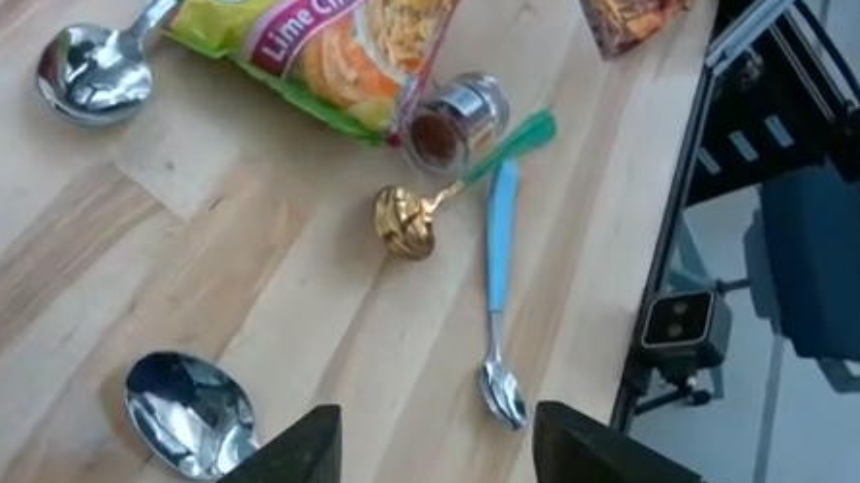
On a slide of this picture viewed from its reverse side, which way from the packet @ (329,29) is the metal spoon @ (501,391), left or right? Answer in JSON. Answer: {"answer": "left"}
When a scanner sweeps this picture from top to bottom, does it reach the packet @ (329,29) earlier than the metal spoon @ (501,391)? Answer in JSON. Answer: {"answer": "yes"}
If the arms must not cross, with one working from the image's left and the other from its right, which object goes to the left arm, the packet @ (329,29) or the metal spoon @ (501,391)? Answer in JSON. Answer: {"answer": "the packet"}
